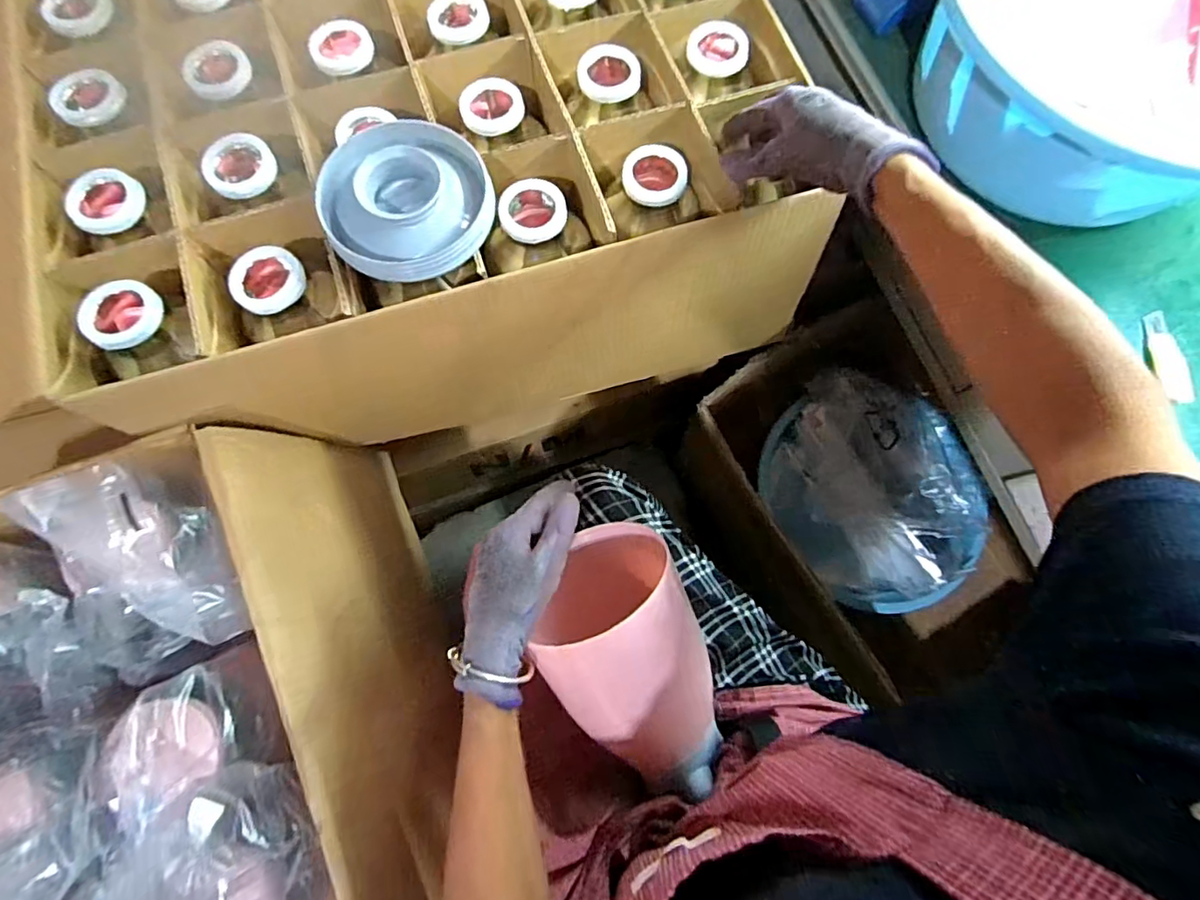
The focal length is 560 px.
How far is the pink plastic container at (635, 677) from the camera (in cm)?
48.8
